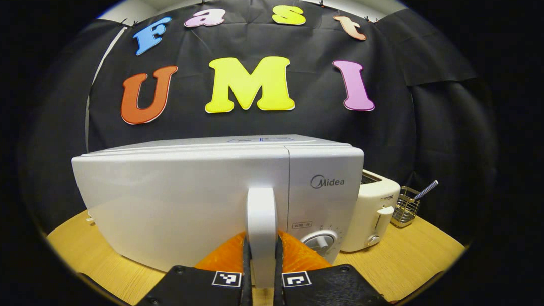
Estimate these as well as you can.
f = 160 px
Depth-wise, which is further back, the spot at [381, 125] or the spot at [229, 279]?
the spot at [381, 125]
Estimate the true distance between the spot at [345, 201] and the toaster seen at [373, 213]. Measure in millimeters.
138 millimeters
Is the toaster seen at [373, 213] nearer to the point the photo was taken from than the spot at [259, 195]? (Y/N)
N
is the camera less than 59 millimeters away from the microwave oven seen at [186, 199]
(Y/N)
N
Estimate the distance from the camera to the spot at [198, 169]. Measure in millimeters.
114 millimeters
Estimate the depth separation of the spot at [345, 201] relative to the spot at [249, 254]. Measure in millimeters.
37 millimeters
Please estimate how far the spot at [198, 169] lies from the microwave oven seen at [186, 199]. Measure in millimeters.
32 millimeters
